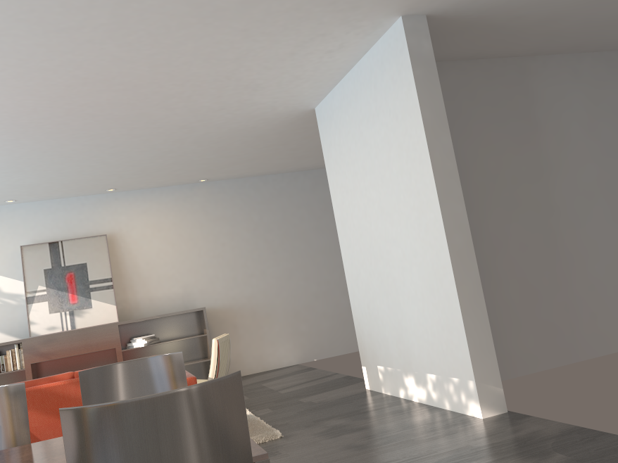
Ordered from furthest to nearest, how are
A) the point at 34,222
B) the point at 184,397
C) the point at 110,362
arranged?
the point at 34,222 > the point at 110,362 > the point at 184,397

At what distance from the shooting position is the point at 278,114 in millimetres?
7013

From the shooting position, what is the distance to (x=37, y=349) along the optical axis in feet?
27.6

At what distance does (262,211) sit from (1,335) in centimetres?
429

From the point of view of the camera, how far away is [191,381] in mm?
4928

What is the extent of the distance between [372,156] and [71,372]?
3.15 m

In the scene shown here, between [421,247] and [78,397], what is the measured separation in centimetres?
291

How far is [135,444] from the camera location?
152cm

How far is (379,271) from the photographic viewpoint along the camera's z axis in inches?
236

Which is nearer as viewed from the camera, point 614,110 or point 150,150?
point 614,110

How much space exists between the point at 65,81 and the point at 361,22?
2434mm

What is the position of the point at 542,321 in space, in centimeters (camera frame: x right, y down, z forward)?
(227, 88, 611)

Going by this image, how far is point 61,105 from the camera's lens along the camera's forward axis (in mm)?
5551

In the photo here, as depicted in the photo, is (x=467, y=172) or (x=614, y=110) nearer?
(x=467, y=172)

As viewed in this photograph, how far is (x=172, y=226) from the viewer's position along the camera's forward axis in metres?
9.83

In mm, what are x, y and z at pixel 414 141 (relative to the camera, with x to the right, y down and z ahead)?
(848, -719, 4995)

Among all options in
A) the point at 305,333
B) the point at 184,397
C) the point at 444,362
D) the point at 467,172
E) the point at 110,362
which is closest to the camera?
the point at 184,397

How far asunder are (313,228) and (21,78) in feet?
20.6

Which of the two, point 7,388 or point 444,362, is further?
point 444,362

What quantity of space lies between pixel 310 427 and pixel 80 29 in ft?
11.8

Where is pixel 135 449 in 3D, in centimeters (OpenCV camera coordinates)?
(-42, 53, 152)

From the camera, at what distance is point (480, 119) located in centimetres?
624

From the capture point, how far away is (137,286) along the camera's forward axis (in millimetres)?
9555
